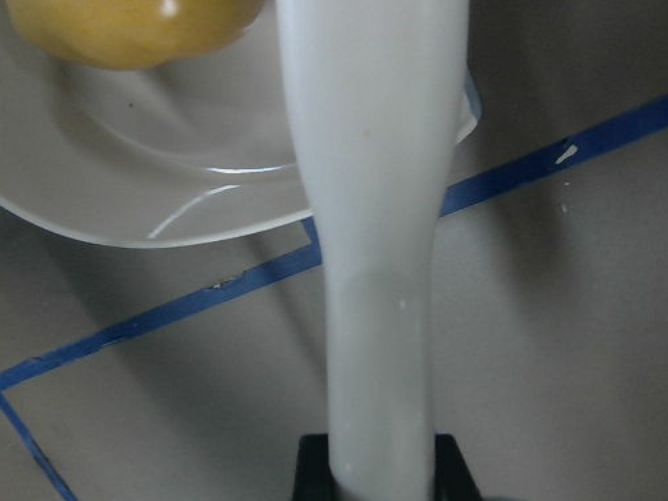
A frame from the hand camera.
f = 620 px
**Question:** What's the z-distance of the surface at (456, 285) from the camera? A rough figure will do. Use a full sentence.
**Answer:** In camera coordinates, the surface at (456, 285) has a depth of 241 millimetres.

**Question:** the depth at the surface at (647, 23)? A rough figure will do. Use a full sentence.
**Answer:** Measured from the camera, the surface at (647, 23) is 187 millimetres away.

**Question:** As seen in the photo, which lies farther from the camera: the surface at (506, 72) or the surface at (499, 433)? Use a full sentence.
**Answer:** Of the surface at (506, 72) and the surface at (499, 433), the more remote from the camera is the surface at (499, 433).

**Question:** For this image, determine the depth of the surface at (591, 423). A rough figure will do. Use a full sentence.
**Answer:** The distance between the lens and the surface at (591, 423) is 246 millimetres.

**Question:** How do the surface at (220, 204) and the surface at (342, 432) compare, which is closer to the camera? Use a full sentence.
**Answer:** Out of the surface at (220, 204) and the surface at (342, 432), closest to the camera is the surface at (342, 432).

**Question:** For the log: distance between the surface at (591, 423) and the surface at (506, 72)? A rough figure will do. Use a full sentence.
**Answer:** From the surface at (591, 423) to the surface at (506, 72) it is 142 millimetres.

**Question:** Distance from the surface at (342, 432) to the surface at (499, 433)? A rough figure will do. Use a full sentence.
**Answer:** The actual distance between the surface at (499, 433) and the surface at (342, 432) is close to 147 millimetres.

